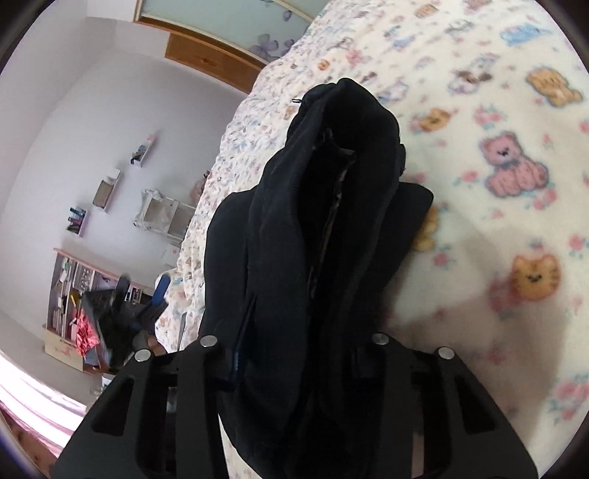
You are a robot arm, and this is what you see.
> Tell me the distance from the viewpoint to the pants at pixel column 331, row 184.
about 104 millimetres
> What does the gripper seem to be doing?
It seems to be handling a piece of dark clothing, perhaps to fold or pick it up.
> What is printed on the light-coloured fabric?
It is printed with small cartoon animals, such as bears and cats, and little pink flowers.
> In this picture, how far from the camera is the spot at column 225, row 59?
about 2288 millimetres
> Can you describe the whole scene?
A wrist or hand-held camera with black gripper fingers looks at a crumpled black garment lying on a cream fabric surface. In the background there are white walls with small wall shelves, a cluttered shelving unit, and another dark device with a blue part on the left.
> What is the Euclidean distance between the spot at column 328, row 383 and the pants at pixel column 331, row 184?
about 88 millimetres
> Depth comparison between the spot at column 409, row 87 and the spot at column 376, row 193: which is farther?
the spot at column 409, row 87
